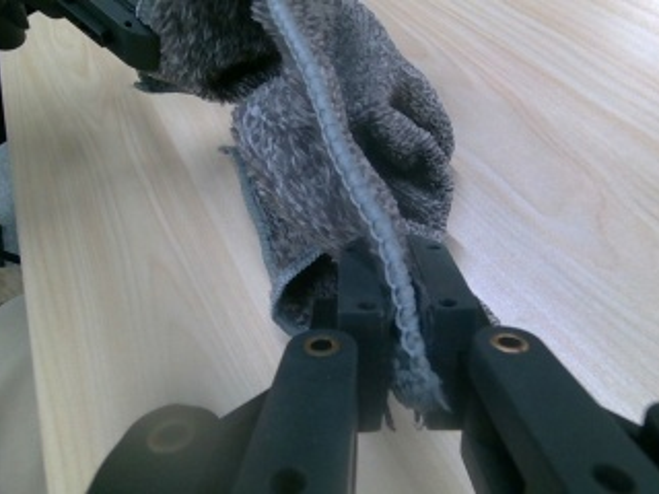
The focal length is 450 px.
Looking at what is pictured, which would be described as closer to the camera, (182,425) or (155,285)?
(182,425)

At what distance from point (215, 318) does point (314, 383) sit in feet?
0.503

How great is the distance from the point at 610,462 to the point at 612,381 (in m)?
0.120

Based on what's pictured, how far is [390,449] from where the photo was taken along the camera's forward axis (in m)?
0.156

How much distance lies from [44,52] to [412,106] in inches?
15.05

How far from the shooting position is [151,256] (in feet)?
0.778

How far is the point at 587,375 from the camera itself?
148 millimetres

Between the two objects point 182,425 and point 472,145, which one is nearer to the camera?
point 182,425

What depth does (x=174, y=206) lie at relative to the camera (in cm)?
25.2

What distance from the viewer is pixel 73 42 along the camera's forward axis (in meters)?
0.398

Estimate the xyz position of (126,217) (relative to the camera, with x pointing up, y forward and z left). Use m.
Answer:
(0.017, 0.259, 0.114)

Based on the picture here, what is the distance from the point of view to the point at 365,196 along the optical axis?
0.101 m

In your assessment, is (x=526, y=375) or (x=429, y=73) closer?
(x=526, y=375)

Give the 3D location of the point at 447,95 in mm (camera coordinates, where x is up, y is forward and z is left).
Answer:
(80, 233, -63)

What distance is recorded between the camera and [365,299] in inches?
3.19

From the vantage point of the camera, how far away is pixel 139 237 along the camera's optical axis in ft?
0.811

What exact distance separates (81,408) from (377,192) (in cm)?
17.8

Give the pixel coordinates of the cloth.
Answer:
(347, 145)
